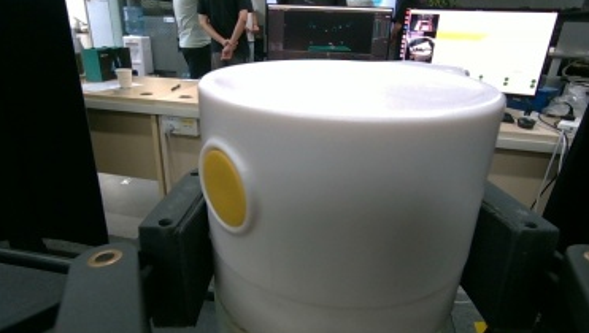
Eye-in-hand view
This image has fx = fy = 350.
By my estimate, the spot at pixel (x=369, y=203) is 5 cm from the camera.
In this image, the depth of the spot at pixel (x=456, y=43) is roughly 167 cm.
The range from the camera to the spot at pixel (x=0, y=126) is 101 cm.
The distance from the spot at pixel (x=164, y=88) to the spot at pixel (x=456, y=43) is 152 cm.
